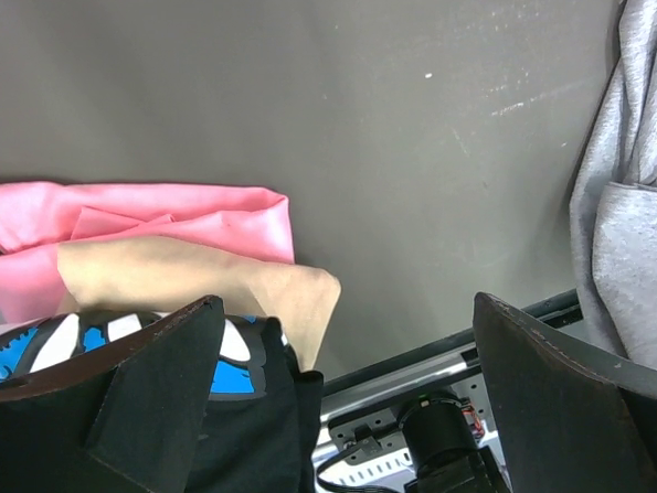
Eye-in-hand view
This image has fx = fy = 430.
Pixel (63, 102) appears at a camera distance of 260 mm.
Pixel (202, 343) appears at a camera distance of 129 mm.
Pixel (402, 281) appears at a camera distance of 355 mm.
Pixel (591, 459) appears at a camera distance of 74 mm.
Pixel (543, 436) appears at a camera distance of 92 mm.
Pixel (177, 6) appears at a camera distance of 242 mm.
